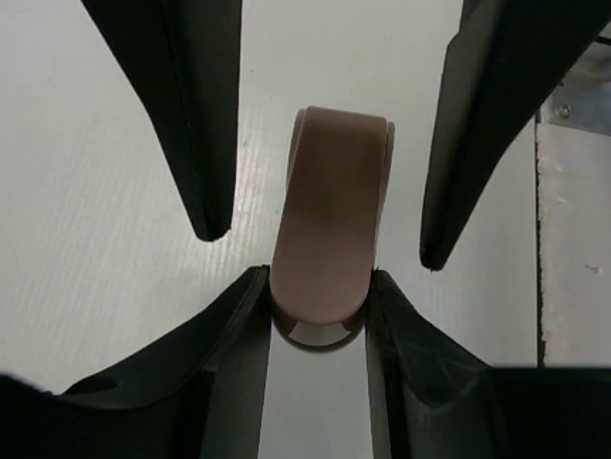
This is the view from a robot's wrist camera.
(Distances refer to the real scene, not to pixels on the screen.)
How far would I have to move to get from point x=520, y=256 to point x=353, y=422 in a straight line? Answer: 17.7 centimetres
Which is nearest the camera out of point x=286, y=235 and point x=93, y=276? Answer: point x=286, y=235
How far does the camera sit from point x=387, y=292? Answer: 12.2 centimetres
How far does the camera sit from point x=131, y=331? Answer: 36.2 centimetres
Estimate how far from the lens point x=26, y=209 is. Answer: 37.9 centimetres
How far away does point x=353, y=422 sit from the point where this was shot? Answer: 36.0 centimetres
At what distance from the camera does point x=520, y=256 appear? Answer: 41.3 centimetres
